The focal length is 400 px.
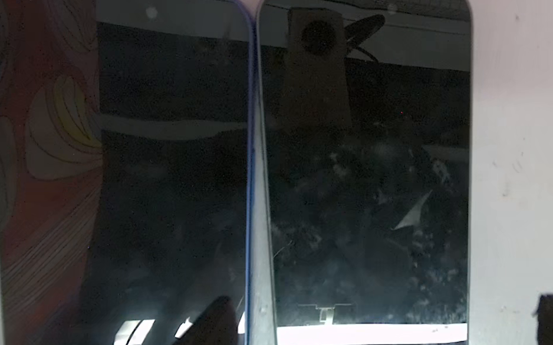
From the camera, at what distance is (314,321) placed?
0.507 feet

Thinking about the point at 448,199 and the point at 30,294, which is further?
the point at 30,294

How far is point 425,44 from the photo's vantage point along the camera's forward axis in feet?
0.400

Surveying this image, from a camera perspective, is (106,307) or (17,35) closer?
(17,35)

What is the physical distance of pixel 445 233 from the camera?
0.140 m

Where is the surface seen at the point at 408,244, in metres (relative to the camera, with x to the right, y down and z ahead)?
(0.048, 0.025, 0.143)

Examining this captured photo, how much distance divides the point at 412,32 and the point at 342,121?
3.7 centimetres

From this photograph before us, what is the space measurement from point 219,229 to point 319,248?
0.112 feet

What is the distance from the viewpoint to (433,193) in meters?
0.136

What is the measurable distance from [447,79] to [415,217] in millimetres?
48

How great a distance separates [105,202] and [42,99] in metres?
0.034

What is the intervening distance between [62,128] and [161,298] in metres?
0.060

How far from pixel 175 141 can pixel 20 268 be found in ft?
0.192

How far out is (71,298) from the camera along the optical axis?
15.6 cm

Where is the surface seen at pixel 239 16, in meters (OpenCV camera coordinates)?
(-0.011, -0.046, 0.126)

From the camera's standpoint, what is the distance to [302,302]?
6.00 inches

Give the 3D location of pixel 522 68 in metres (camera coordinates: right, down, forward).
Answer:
(0.091, -0.035, 0.127)

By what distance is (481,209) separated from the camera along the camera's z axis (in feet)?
0.471

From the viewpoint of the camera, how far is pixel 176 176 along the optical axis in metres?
0.142

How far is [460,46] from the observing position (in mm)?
121
